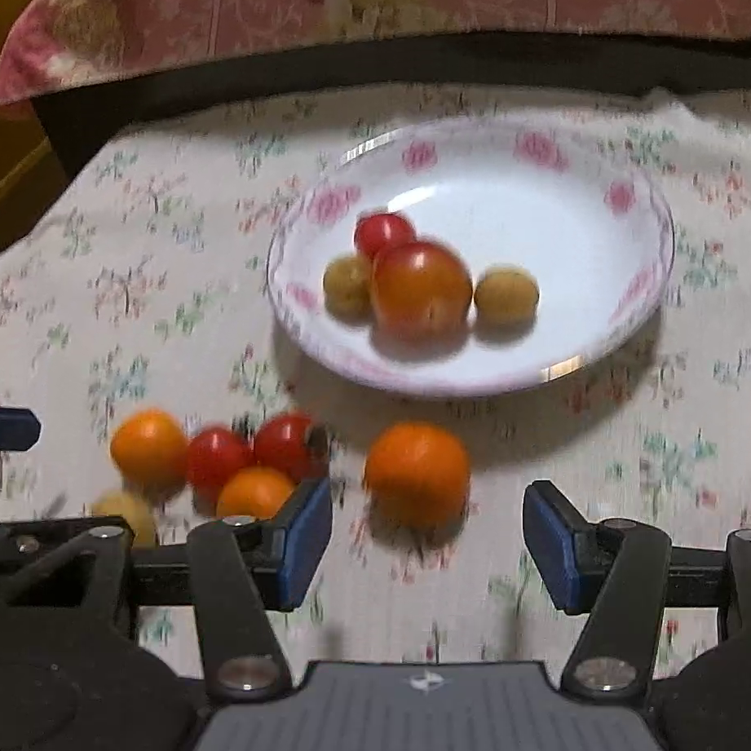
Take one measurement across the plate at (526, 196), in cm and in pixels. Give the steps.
True span ≈ 17.6 cm
Edge pixels: (268, 257), (672, 257)
Span in pixels = 672 - 268 = 404 px
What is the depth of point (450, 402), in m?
0.246
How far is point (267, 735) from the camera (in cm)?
4.5
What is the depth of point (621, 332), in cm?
21.1
